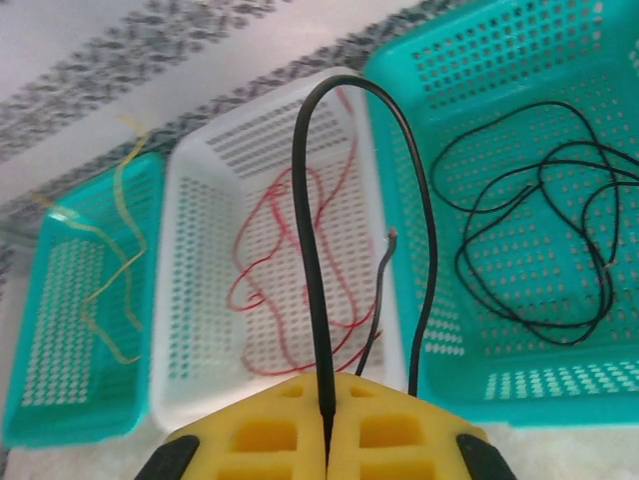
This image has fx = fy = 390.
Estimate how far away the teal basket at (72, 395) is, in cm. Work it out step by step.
Actual size ≈ 35.3 cm
Edge pixels: (73, 443), (92, 180)
Size in the image = √((92 − 73)² + (443 − 180)²) = 264 px
Distance from the camera = focal length × actual size ÷ size in the image = 390 × 35.3 ÷ 264 = 52.1 cm
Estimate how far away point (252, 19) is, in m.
0.403
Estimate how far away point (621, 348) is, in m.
0.311
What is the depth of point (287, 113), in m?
0.462
